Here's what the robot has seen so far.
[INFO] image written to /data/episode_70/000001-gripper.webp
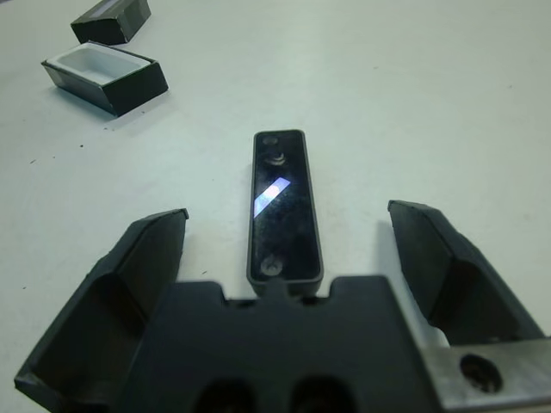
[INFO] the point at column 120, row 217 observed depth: 133 mm
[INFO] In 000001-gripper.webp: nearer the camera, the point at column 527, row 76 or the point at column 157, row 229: the point at column 157, row 229
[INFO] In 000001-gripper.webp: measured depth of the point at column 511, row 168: 140 mm
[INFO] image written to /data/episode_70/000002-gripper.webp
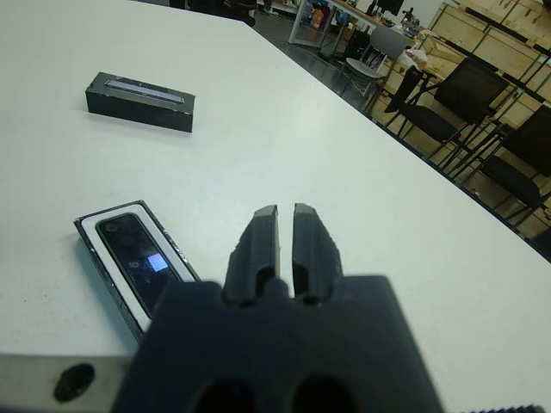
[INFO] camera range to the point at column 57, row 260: 180 mm
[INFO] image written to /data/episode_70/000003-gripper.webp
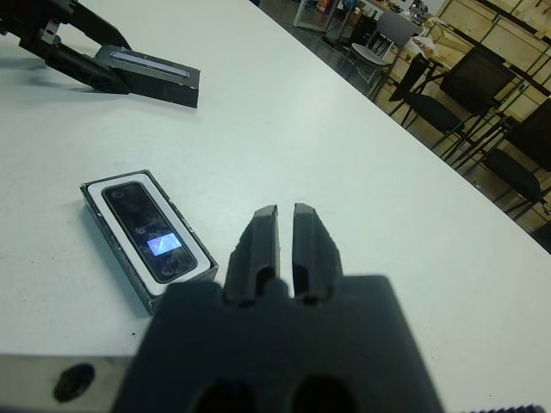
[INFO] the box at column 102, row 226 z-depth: 172 mm
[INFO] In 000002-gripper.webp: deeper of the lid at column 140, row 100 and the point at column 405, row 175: the point at column 405, row 175
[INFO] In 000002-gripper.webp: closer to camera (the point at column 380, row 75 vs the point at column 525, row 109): the point at column 525, row 109
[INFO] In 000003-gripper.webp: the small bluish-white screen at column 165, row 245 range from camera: 179 mm
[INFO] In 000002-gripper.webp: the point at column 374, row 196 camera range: 384 mm
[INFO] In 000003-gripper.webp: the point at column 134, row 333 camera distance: 159 mm
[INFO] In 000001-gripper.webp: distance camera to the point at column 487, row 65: 208 mm
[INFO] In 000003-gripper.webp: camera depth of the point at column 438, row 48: 2571 mm
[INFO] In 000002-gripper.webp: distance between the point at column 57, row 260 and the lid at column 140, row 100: 206 mm
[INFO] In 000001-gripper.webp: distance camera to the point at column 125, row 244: 81 mm
